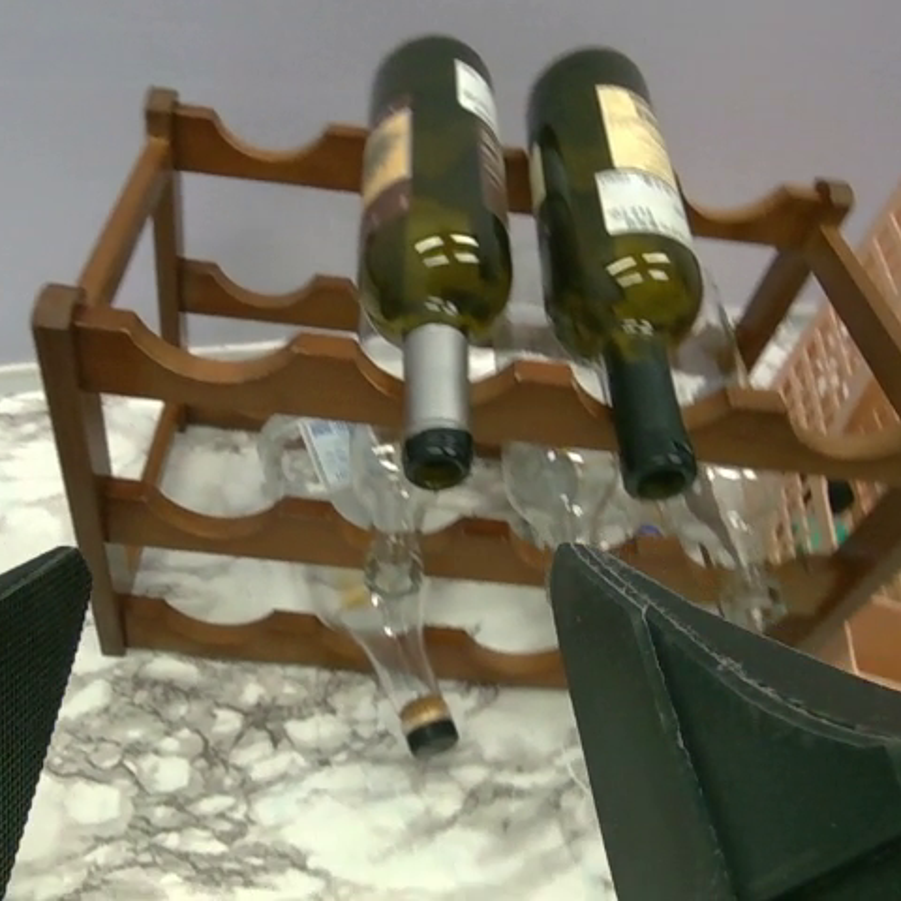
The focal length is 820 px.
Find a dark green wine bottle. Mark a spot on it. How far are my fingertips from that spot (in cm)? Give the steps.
Where the fingertips would meet: at (316, 563), depth ≈ 14.9 cm
Dark green wine bottle: at (434, 205), depth ≈ 36.8 cm
Ahead = object depth - fingertip depth = 36.8 - 14.9 = 21.9 cm
Right of the fingertips ≈ 4.3 cm
Down from the fingertips ≈ -13.4 cm
Straight-line distance = √(ahead² + right² + down²) = √(21.9² + 4.3² + (-13.4)²) = 26.0 cm
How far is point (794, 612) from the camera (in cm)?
45.6
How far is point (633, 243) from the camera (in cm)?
36.8
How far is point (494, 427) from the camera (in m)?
0.362
